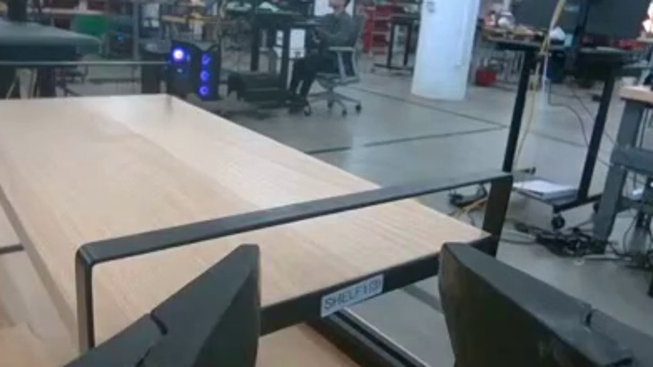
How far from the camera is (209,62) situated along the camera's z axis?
427.2 centimetres

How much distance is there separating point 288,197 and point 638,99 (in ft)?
8.270

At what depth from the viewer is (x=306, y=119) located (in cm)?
438.5

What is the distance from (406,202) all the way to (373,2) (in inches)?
203.11

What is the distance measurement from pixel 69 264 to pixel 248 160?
169 mm

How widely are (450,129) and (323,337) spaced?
13.890 feet

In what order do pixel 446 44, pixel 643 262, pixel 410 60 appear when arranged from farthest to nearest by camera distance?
pixel 410 60, pixel 446 44, pixel 643 262

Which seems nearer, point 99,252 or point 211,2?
point 99,252

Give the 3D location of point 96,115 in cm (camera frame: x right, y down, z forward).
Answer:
(-19.7, -5.8, 45.3)

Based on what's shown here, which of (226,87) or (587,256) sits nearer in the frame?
(587,256)

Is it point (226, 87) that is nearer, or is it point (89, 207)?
point (89, 207)

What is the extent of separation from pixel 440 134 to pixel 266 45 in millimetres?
1588

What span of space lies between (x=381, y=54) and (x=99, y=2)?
8.772ft

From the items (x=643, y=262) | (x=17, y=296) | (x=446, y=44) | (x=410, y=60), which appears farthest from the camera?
(x=410, y=60)

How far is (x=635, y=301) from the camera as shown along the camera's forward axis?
2454 mm

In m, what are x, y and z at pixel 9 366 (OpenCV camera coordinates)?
(-0.218, 0.126, 0.363)

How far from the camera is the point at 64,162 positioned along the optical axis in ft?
1.066

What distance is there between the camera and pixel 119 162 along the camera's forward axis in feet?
1.098

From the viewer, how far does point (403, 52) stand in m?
5.414

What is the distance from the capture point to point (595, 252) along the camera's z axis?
9.396 ft

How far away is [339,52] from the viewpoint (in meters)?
4.745

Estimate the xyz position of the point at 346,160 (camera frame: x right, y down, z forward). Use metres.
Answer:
(0.121, -0.143, 3.424)

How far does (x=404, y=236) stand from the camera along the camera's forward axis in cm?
27.2
